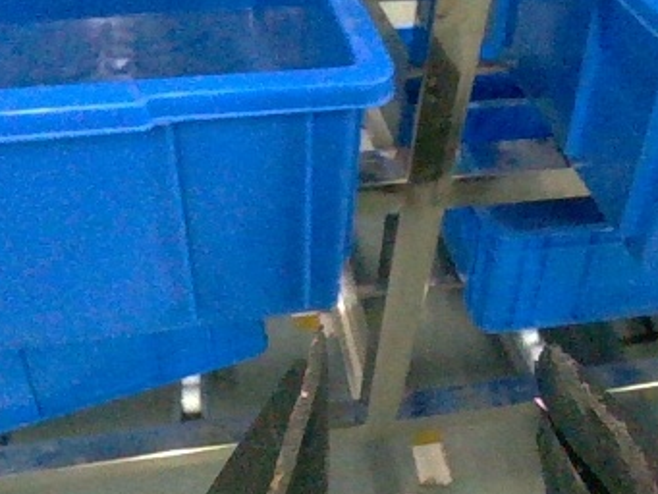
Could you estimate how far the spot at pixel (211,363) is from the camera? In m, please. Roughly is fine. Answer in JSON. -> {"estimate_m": 0.93}
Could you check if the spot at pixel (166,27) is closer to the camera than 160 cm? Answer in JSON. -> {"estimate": true}
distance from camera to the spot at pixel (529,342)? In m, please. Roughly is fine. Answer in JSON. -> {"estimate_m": 1.00}
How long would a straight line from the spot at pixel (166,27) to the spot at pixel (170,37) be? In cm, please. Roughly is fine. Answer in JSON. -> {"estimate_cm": 2}
